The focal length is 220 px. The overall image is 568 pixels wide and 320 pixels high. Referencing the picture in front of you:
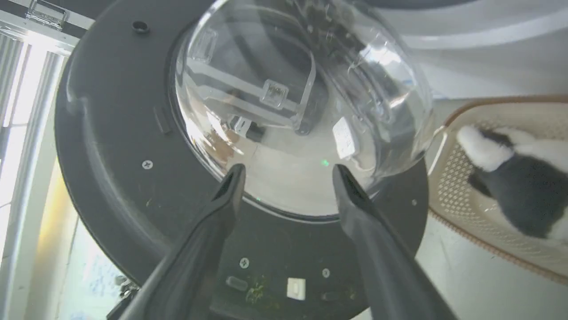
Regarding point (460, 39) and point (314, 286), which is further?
point (460, 39)

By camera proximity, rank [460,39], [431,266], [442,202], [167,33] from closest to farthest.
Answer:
[167,33] → [460,39] → [442,202] → [431,266]

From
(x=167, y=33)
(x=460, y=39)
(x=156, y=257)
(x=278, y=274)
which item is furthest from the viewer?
(x=460, y=39)

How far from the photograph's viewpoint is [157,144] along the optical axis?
0.579ft

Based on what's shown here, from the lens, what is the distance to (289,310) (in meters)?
0.169

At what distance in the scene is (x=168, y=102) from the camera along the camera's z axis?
190mm

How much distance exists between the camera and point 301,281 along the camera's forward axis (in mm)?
180

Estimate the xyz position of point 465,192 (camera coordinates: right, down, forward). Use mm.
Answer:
(389, 74, 453)

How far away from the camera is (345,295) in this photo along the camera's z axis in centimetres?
18.8

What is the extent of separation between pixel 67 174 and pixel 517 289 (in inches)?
26.05

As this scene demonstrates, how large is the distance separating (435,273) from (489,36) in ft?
1.671

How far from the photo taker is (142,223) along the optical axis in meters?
0.156

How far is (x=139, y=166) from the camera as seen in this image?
6.56 inches

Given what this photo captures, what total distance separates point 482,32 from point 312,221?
12.98 inches

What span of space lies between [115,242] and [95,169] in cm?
5.5

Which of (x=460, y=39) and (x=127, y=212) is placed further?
(x=460, y=39)

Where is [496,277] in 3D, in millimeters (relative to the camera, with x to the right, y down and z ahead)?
(417, 234, 401)

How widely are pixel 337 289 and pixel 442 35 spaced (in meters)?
0.367

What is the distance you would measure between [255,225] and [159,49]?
185 mm

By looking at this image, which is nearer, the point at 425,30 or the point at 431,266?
the point at 425,30

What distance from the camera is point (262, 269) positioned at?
0.567 feet

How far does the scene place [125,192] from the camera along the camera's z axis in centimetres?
15.8

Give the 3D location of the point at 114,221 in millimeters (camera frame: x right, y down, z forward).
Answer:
(-120, 45, 152)
